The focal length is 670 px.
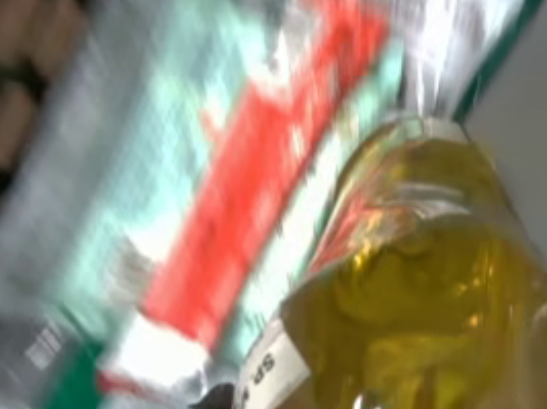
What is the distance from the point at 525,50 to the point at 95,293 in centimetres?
17.1

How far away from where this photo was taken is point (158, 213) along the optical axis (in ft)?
0.746

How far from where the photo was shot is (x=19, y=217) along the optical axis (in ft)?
0.786

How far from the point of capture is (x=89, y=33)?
23.9 cm

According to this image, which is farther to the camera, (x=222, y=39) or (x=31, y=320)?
(x=31, y=320)

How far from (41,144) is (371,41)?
114mm

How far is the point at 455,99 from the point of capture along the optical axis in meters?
0.229

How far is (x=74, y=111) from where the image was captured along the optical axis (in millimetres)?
239

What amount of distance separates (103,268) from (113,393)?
0.049 meters

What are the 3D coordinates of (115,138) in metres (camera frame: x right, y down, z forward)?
(-0.050, -0.022, 0.235)

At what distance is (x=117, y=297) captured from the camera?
0.235 meters

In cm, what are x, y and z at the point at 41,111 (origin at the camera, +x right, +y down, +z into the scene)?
(-7.5, -3.2, 24.4)

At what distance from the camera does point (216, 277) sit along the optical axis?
0.720ft

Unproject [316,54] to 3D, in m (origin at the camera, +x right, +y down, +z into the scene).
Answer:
(0.015, -0.050, 0.221)

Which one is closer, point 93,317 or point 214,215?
point 214,215

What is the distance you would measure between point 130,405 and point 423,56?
16.1 centimetres

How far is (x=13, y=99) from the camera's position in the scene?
0.238m

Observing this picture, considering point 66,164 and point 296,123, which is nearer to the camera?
point 296,123

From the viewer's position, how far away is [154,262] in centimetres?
23.0

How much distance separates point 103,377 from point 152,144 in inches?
3.01
